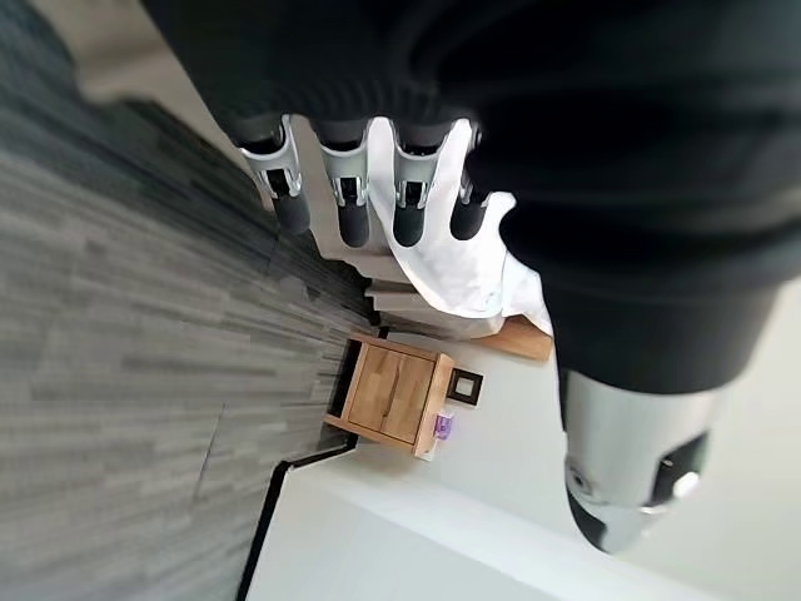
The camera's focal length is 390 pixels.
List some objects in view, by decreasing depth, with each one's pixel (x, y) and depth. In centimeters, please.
1. black picture frame: [457, 374]; 176.8 cm
2. purple box: [443, 423]; 167.0 cm
3. wooden nightstand: [396, 393]; 151.5 cm

